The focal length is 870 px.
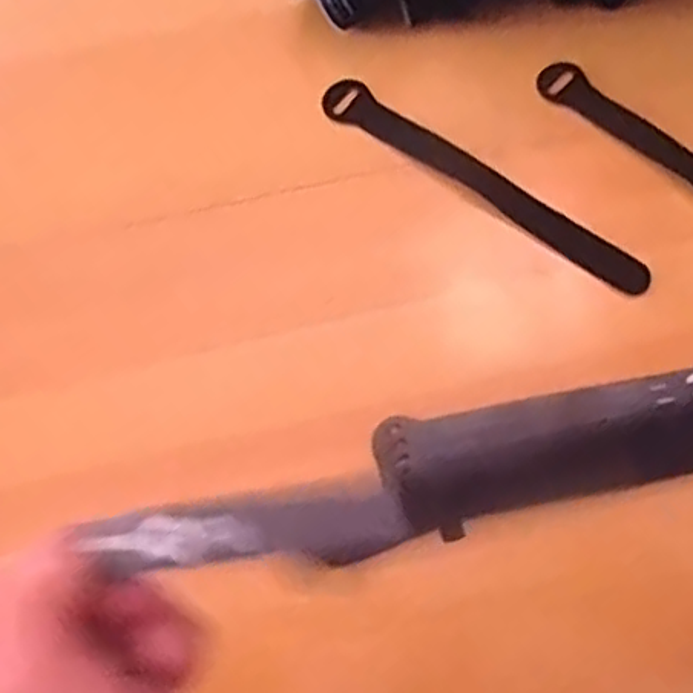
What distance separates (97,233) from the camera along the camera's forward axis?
45.7 centimetres

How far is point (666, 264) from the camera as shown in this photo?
1.417 ft

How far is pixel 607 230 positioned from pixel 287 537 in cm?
26.7

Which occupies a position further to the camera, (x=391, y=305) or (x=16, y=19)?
(x=16, y=19)

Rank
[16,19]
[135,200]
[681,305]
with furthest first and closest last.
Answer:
[16,19], [135,200], [681,305]

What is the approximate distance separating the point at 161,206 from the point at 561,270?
209 mm

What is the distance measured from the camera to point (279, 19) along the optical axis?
505 mm

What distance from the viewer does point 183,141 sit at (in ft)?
1.578

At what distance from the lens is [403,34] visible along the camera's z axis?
0.494 meters

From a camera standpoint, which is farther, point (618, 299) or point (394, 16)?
point (394, 16)

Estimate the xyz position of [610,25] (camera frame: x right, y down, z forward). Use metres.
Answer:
(0.147, -0.178, 0.491)

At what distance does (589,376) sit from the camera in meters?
0.421

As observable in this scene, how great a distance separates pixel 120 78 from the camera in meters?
0.498

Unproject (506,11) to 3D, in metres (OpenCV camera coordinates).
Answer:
(0.089, -0.184, 0.492)

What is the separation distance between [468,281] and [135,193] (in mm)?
179

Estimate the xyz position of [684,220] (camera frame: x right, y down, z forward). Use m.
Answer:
(0.172, -0.064, 0.442)

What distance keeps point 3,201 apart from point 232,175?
0.116m

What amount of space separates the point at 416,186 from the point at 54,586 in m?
0.285

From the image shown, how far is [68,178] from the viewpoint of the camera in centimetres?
46.7

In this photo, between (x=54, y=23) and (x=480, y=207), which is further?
(x=54, y=23)

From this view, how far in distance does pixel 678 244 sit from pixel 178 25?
0.992ft

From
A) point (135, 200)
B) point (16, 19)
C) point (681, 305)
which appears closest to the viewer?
point (681, 305)

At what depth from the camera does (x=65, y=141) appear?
1.567 feet
